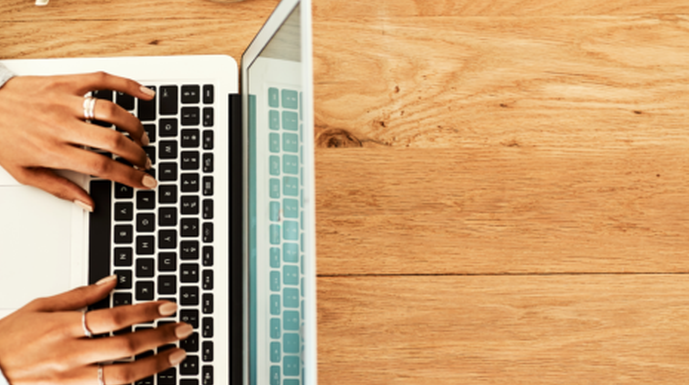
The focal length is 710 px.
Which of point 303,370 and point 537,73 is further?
point 537,73

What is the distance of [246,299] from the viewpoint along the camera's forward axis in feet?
2.64

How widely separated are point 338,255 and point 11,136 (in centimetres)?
40

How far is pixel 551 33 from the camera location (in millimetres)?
885

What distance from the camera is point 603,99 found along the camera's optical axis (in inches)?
34.6

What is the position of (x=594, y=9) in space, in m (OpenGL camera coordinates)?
(0.31, 0.23, -0.89)

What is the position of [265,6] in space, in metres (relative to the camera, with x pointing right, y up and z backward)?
(-0.10, 0.23, -0.87)

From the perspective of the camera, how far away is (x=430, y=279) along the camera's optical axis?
0.85m

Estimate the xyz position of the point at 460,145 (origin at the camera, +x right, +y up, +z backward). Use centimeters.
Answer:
(14, 6, -87)

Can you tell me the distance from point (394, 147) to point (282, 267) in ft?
0.71

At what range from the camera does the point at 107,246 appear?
0.81 meters

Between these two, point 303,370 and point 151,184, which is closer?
point 303,370

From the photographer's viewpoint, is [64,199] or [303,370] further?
[64,199]

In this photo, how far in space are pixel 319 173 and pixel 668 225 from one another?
0.43 meters

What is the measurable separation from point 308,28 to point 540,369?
49 centimetres

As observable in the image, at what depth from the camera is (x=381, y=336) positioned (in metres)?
0.84

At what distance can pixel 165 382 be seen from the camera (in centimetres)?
80

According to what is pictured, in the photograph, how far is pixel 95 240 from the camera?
816 mm

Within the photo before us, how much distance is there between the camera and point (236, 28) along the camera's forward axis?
866 mm

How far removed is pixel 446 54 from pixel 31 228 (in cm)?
54

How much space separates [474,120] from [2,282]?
1.94 feet
